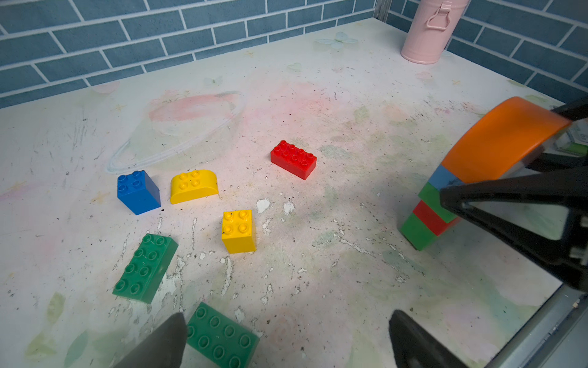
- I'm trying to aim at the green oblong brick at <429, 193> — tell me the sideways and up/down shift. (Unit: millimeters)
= right 129 / up 6
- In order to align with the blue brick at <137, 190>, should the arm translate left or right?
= left
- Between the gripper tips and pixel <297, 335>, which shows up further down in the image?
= pixel <297, 335>
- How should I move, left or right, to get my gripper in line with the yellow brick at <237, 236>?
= left
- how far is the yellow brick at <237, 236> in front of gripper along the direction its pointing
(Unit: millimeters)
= 113
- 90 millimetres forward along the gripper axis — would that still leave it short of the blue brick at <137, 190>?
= yes
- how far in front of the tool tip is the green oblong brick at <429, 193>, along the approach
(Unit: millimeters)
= 106
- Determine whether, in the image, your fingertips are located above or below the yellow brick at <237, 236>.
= below
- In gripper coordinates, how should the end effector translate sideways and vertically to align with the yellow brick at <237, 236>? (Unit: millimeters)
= left 52 / down 44
